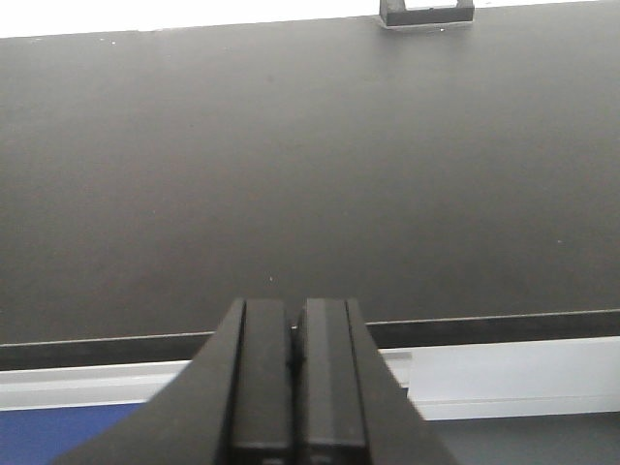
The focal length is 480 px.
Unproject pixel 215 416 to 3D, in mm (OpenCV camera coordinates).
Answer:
(-12, 31, 72)

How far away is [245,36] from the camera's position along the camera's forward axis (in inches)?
32.88

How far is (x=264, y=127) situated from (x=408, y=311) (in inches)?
11.17

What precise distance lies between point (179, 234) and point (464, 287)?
20.4 cm

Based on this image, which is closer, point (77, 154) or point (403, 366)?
point (403, 366)

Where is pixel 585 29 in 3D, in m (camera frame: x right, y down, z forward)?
(0.435, -0.276, 0.730)

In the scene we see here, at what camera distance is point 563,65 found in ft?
1.954

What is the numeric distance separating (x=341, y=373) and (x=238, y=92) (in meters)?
0.543

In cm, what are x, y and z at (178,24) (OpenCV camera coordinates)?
(-22.9, -35.6, 91.9)

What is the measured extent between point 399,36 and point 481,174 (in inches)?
17.82

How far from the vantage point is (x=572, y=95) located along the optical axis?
1.702 ft

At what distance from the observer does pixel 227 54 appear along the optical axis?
2.443ft

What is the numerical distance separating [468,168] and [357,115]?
143 millimetres

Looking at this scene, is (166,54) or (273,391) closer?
(273,391)

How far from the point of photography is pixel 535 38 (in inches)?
27.68

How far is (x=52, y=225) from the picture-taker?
38.0 cm

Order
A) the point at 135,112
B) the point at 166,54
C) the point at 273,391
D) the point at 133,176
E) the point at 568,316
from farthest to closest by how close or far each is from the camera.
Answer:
the point at 166,54 → the point at 135,112 → the point at 133,176 → the point at 568,316 → the point at 273,391

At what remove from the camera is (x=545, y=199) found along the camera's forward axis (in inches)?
14.47

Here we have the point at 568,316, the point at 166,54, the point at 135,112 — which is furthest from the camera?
the point at 166,54

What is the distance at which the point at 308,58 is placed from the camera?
689mm

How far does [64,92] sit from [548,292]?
23.67 inches

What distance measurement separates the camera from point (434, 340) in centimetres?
27.6

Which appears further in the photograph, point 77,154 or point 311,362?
point 77,154
